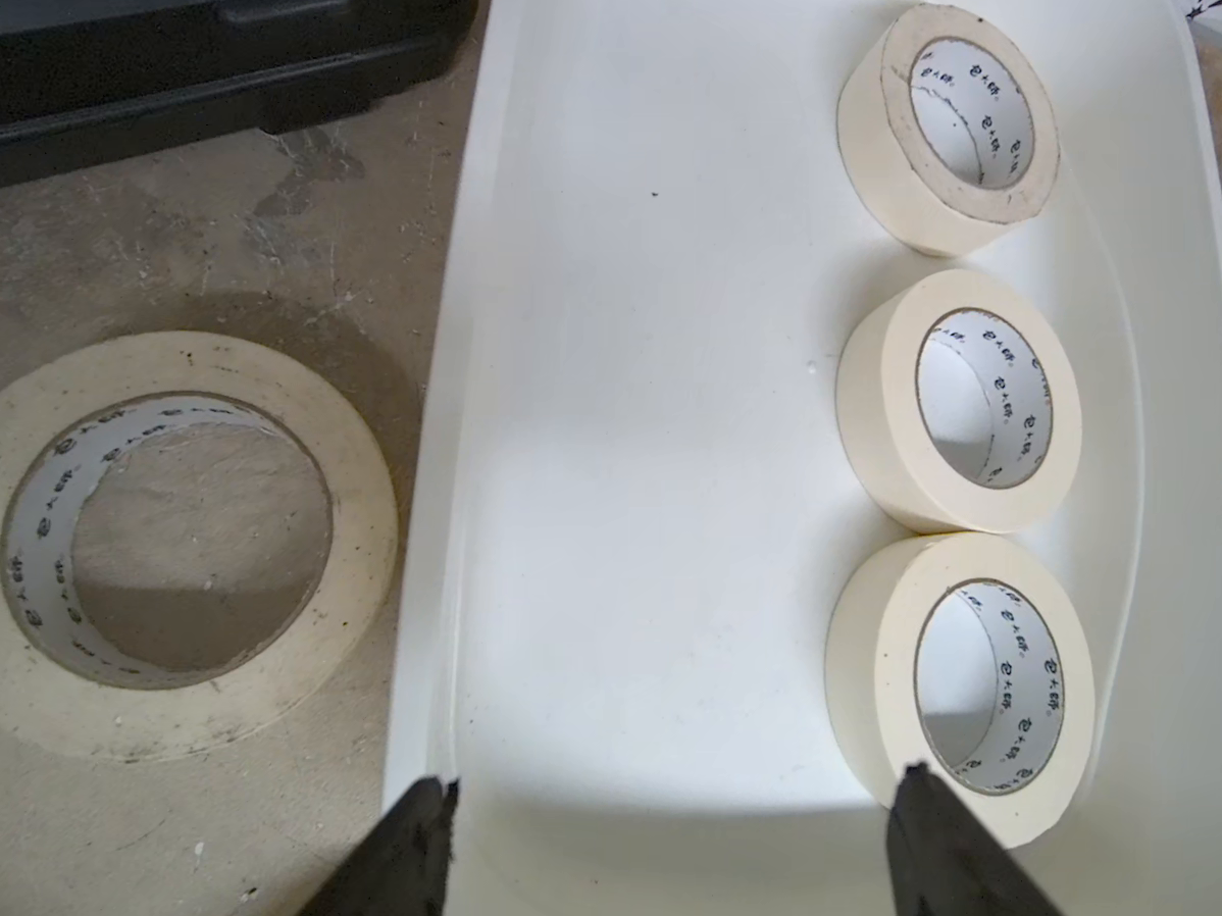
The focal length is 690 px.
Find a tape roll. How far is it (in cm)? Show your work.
Location: (23, 654)
Endpoints: (102, 343), (208, 748)
Size in the image = sqrt((208 - 102)^2 + (748 - 343)^2) = 419 px
Actual size: about 11.4 cm
Depth = focal length * actual size / size in the image = 690 * 11.4 / 419 = 18.8 cm
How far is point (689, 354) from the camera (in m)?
0.306
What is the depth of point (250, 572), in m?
0.233
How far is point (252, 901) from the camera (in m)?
0.217
